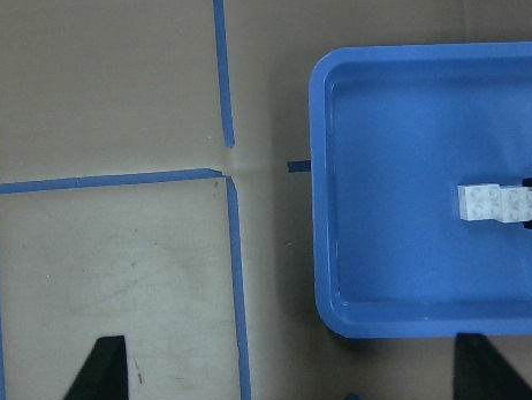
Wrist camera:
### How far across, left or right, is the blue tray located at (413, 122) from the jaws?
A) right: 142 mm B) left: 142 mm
A)

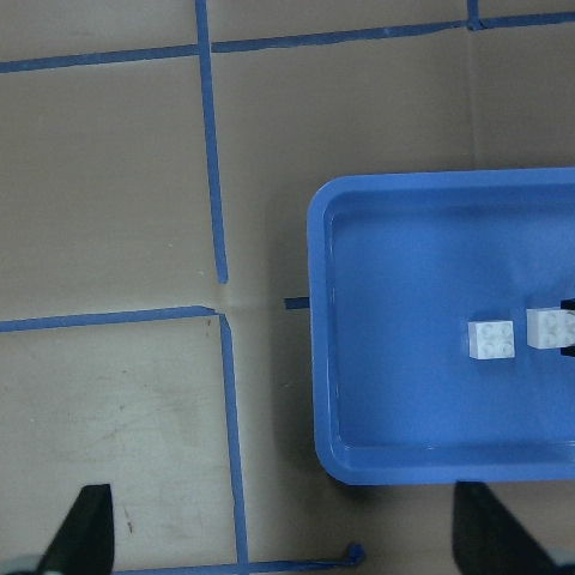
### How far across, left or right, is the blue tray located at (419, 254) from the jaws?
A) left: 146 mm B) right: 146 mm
B)

